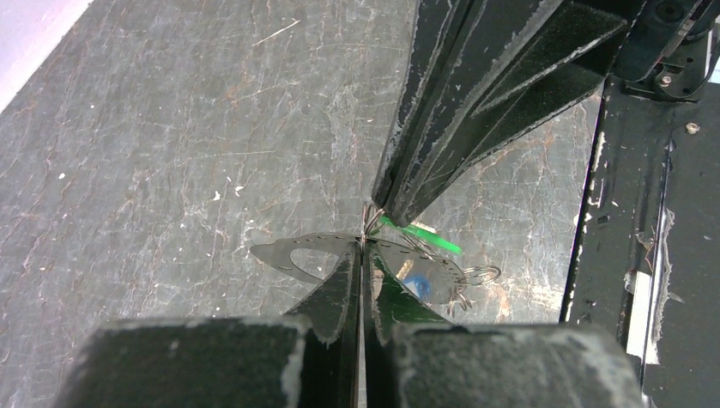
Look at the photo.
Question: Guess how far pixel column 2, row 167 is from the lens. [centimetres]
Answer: 46 cm.

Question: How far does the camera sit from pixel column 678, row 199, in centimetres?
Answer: 33 cm.

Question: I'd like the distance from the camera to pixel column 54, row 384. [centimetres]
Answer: 35 cm.

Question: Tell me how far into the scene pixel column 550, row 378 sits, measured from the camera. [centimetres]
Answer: 3 cm.

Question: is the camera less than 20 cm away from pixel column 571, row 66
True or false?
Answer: True.

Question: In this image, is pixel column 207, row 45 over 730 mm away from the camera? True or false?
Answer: False.

